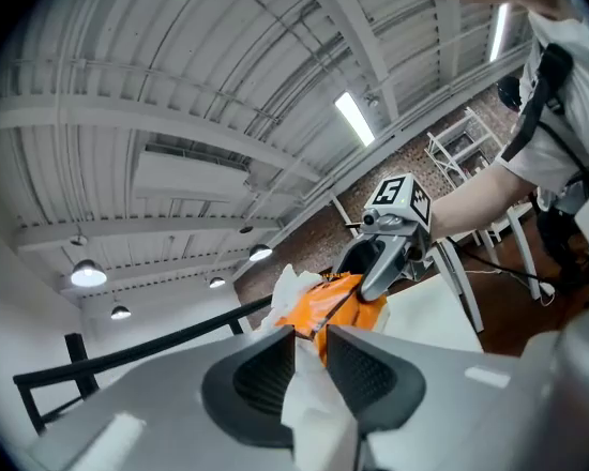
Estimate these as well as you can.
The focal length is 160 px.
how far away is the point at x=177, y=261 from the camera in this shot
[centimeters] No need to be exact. 387
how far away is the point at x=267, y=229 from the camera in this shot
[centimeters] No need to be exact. 425
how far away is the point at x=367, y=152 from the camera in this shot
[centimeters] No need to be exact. 303
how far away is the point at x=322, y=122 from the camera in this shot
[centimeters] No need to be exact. 232
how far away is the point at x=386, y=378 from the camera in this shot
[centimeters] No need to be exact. 5
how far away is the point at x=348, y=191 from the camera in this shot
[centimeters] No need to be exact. 356
